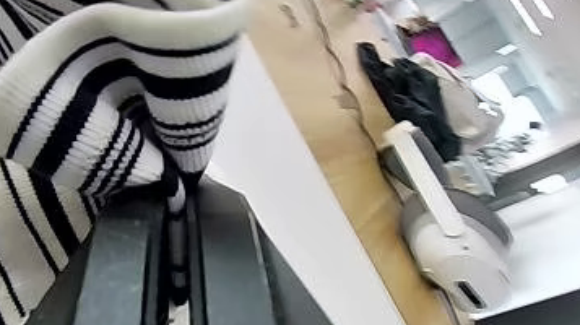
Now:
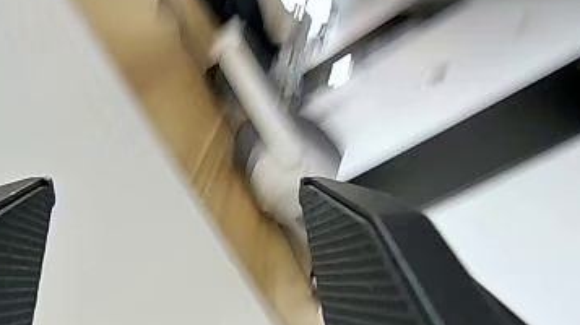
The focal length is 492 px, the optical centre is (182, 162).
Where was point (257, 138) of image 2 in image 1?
[423, 210]
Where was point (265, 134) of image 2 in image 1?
[432, 205]
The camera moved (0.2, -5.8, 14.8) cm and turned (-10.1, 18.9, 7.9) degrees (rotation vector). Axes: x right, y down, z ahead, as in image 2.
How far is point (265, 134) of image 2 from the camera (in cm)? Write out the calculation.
In image 1: (432, 205)
Lens distortion: small
Corrected for the turn = (432, 205) rotated by (10.1, -18.9, -7.9) degrees = (250, 97)
Shift in y = 97 - 134 = -37 px
Pixels from centre = 97 - 162 = -65 px
Depth = (focal length * move down - pixels from centre * move ahead) / shift = (492 * (-5.8) - (-65) * 14.8) / (-37) = (-2853.6 - (-962)) / (-37) = -1891.6 / (-37) = 51.1 cm
